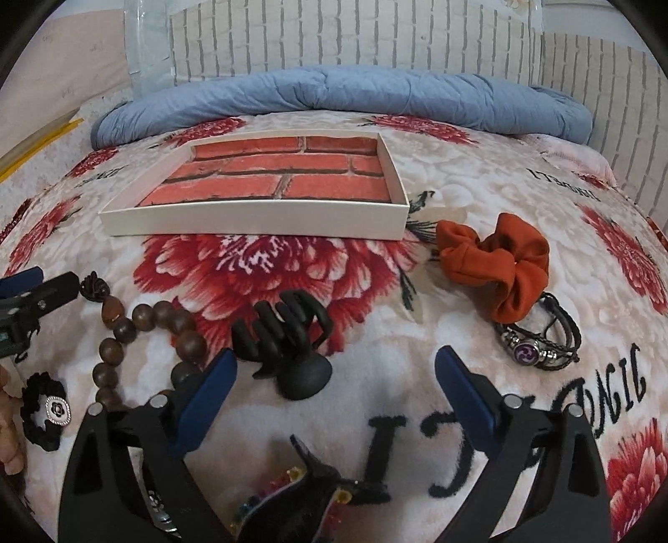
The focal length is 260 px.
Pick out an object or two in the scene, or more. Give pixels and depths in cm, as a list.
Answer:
- rust-orange fabric scrunchie (496,260): 13.7 cm
- shallow white brick-lined box (254,223): 20.2 cm

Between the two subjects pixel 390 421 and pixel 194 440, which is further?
pixel 390 421

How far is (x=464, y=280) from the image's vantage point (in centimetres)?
15.1

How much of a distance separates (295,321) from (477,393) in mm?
79

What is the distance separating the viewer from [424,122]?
58.9 cm

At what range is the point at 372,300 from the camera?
171 mm

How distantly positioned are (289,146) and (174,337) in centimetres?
33.7

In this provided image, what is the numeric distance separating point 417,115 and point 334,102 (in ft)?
0.798

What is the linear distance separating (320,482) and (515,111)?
92.3cm

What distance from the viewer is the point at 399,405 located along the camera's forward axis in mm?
118

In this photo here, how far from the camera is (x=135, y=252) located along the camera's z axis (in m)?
0.199

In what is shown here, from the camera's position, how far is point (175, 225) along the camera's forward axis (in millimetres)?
204

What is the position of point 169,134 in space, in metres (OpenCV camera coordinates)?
(-0.528, -0.445, 0.605)

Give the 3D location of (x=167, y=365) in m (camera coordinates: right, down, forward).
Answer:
(-0.103, 0.056, 0.127)

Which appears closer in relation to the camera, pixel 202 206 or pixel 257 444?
pixel 257 444

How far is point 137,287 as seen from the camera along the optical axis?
170mm

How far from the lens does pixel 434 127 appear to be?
21.54 inches

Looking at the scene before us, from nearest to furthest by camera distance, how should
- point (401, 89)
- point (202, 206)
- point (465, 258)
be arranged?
point (465, 258) → point (202, 206) → point (401, 89)
